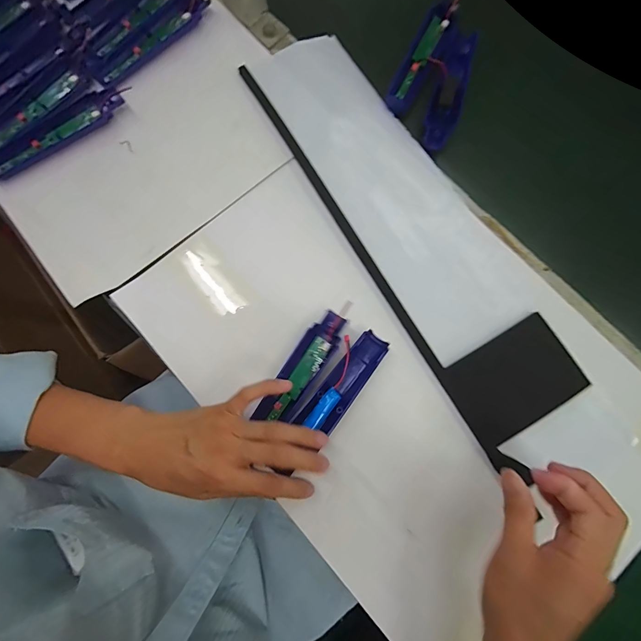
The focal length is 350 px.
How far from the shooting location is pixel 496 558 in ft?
0.854

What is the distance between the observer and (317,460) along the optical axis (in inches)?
12.08

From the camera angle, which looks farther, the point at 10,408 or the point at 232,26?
the point at 232,26

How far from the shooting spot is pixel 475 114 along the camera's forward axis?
1.624 feet

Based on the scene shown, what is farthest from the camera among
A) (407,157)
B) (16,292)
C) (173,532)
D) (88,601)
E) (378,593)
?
(16,292)

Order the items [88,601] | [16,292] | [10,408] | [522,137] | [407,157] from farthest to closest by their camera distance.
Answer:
[16,292], [522,137], [407,157], [10,408], [88,601]

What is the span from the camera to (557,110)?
0.455 metres

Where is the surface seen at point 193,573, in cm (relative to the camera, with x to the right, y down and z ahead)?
(-12.7, 25.3, 34.4)

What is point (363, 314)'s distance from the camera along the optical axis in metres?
0.372

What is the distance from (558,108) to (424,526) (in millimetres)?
532

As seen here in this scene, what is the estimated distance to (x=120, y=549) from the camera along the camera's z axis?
283 millimetres

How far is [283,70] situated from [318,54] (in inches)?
2.14

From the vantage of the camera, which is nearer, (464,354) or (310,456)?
(310,456)

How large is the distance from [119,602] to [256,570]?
174 mm

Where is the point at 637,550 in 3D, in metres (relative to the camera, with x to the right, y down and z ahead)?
(0.308, 0.224, 0.343)

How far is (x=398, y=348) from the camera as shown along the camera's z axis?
36.1cm

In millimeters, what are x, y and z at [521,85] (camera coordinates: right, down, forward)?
(267, -312, 465)

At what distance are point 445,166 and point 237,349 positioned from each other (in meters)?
0.414

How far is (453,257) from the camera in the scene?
1.270 ft

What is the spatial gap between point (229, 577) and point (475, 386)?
0.338 m

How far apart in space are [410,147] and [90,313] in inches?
24.05

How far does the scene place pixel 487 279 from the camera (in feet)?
1.259

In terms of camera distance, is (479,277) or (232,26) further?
(232,26)
